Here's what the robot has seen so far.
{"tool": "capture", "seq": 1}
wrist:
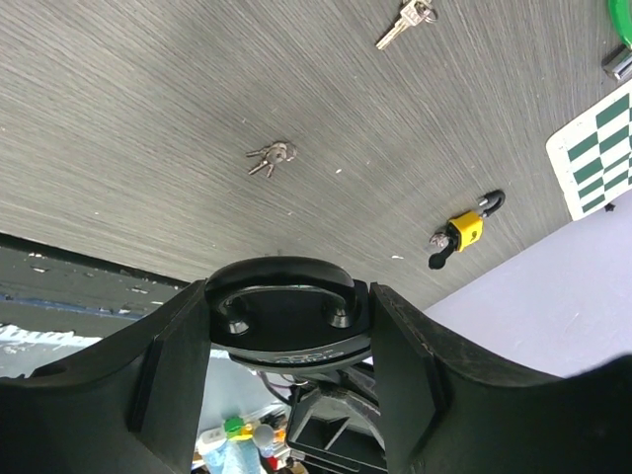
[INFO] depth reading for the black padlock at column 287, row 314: 14 cm
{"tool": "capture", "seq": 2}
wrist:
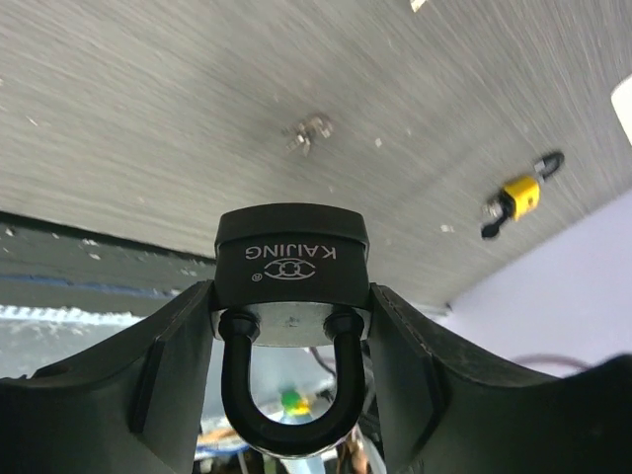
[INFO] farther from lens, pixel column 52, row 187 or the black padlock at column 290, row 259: pixel column 52, row 187
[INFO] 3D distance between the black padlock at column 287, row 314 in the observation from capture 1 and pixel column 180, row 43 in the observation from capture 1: 18 cm
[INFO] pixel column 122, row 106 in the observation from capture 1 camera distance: 25 cm
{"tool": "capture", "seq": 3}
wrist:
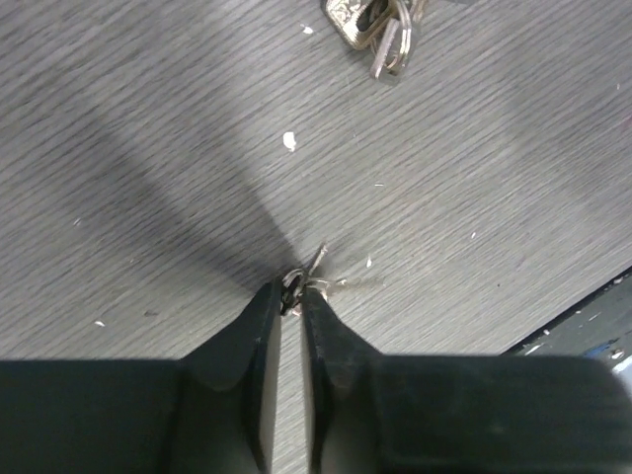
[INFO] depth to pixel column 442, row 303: 20 cm
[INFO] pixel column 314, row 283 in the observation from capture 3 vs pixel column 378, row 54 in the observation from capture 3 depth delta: 5 cm
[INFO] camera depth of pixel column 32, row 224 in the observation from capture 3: 10 cm
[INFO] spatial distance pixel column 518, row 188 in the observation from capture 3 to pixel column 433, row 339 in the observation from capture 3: 8 cm
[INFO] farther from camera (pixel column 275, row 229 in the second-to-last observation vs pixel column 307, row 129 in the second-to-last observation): pixel column 307, row 129 in the second-to-last observation
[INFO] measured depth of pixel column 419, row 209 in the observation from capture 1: 50 cm
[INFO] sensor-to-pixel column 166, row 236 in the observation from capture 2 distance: 37 cm
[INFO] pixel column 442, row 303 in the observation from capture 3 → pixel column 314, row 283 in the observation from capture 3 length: 7 cm
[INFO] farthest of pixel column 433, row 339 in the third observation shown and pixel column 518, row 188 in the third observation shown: pixel column 433, row 339 in the third observation shown
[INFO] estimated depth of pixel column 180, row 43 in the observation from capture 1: 24 cm
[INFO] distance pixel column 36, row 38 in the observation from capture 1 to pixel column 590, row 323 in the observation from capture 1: 83 cm
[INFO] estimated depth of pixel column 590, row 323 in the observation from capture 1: 73 cm
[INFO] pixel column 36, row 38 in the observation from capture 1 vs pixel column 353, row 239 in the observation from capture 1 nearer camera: pixel column 36, row 38 in the observation from capture 1
